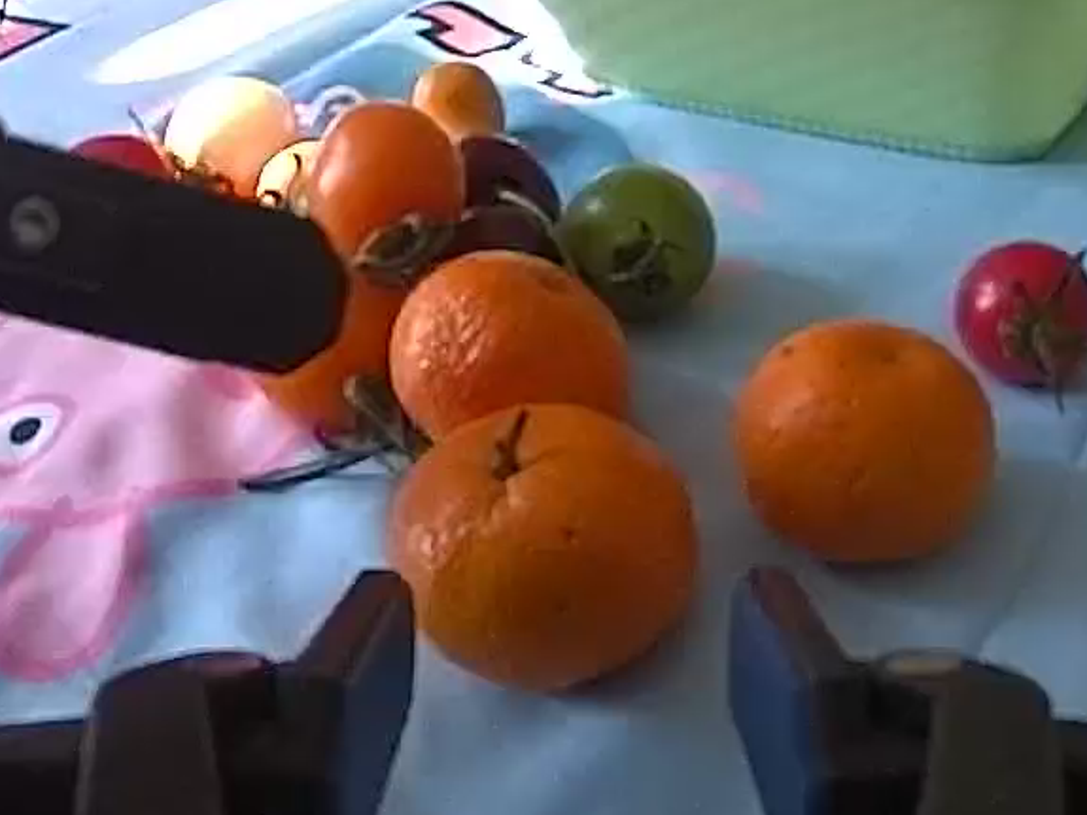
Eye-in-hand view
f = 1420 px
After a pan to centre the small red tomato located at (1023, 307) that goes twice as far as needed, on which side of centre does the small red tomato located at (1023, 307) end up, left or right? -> left
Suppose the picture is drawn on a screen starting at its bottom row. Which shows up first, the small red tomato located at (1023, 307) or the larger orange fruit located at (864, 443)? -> the larger orange fruit
